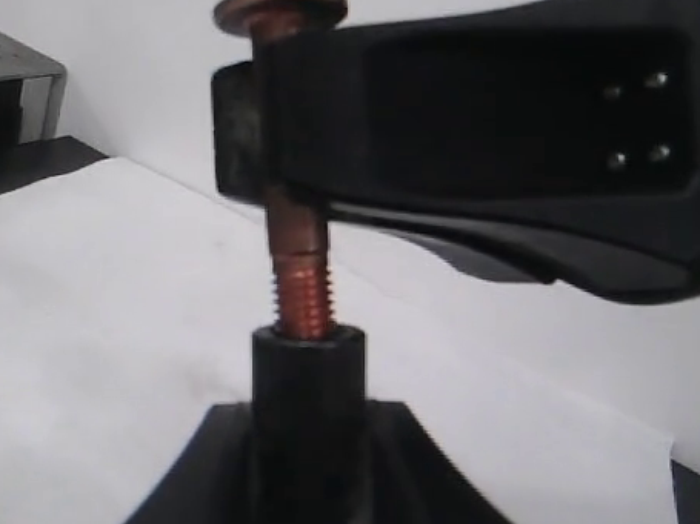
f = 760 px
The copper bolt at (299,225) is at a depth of 0.11 m.
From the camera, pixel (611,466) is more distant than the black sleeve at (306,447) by 0.49 m.
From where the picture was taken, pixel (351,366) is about 0.11 m away.
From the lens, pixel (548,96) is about 0.12 m away.
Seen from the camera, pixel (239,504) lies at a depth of 0.10 m.
